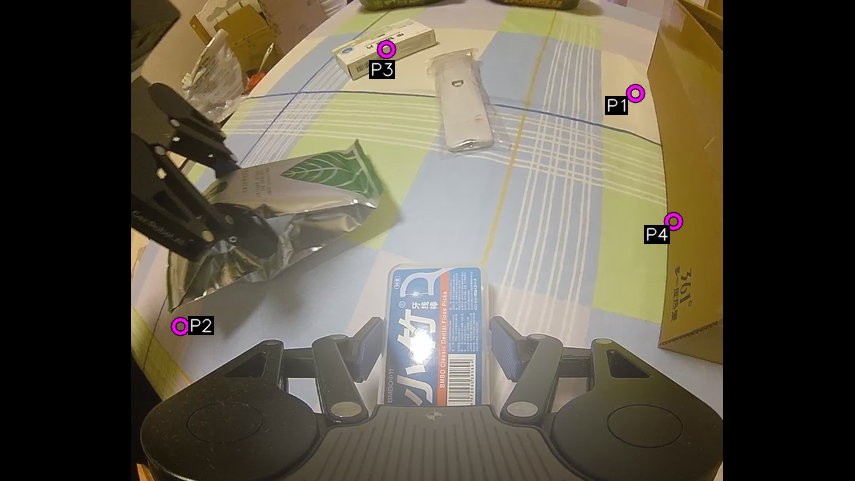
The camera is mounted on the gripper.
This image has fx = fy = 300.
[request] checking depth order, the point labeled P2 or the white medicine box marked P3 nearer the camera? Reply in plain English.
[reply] Between the point labeled P2 and the white medicine box marked P3, the lens is nearest to the point labeled P2.
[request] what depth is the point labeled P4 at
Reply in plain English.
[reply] The camera depth at the point labeled P4 is 0.168 m.
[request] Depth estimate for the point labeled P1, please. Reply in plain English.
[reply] From where the picture was taken, the point labeled P1 is about 0.250 m away.
